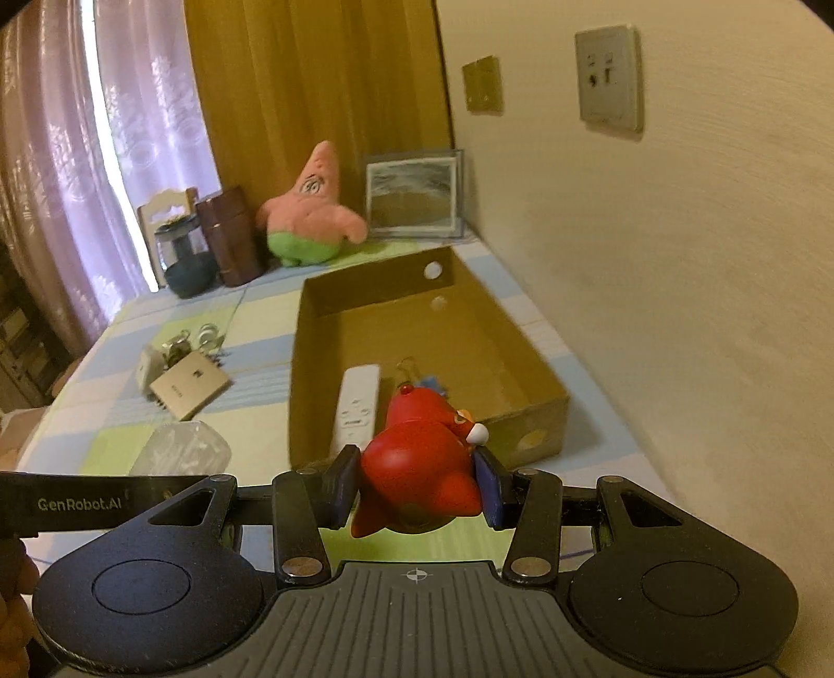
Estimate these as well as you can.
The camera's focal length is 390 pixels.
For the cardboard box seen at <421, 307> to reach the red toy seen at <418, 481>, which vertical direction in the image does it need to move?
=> Down
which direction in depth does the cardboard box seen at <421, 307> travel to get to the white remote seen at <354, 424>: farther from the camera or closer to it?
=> Closer
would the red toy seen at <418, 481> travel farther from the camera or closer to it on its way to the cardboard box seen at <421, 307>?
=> Farther
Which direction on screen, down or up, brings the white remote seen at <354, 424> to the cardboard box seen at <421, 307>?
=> Up
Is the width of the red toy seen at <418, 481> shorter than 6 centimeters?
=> Yes
